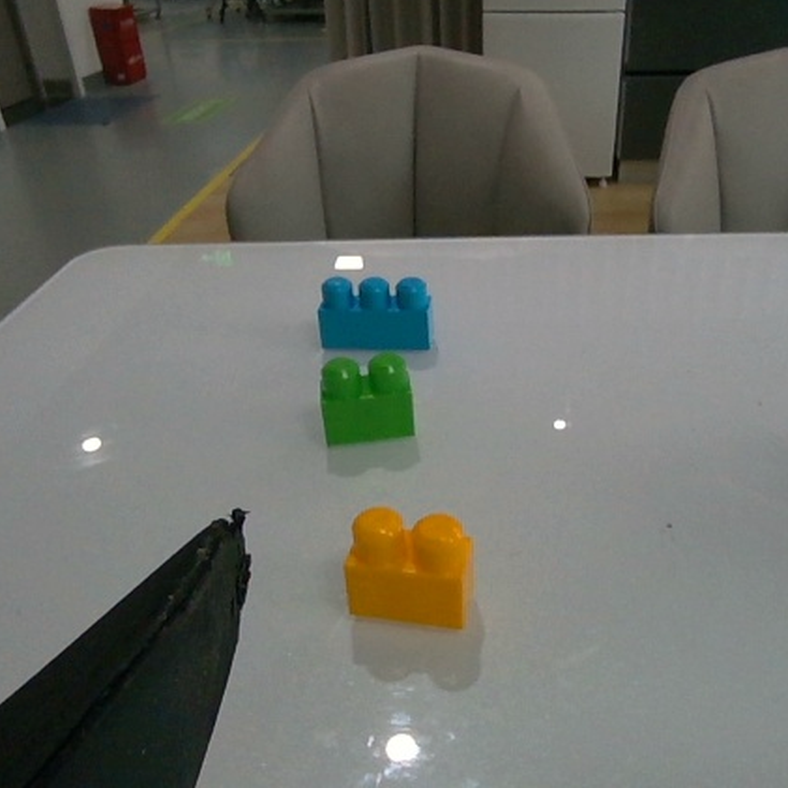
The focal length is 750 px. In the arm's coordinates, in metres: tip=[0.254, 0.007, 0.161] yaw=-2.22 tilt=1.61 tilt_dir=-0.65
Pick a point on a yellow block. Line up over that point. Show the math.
Yellow block: at (408, 569)
Spot straight below the gripper: below the picture
Offset right in the picture ≈ -0.028 m
Offset up in the picture ≈ 0.206 m
Picture right, in the arm's axes = (cos(yaw), sin(yaw)) = (cos(-2.22), sin(-2.22)) = (-0.605, -0.797)
Picture up, in the arm's axes = (-sin(yaw), cos(yaw)) = (0.797, -0.605)
Move = offset right × picture right + offset up × picture up = -0.028 × (-0.605, -0.797) + 0.206 × (0.797, -0.605) = (0.181, -0.102) m
Goal = tip + move = (0.254, 0.007) + (0.181, -0.102) = (0.435, -0.095) m
Distance to move = √(0.181² + (-0.102)²) = 0.208 m
Already lined up (within 0.02 m)? 0.208 ≥ 0.02, so no
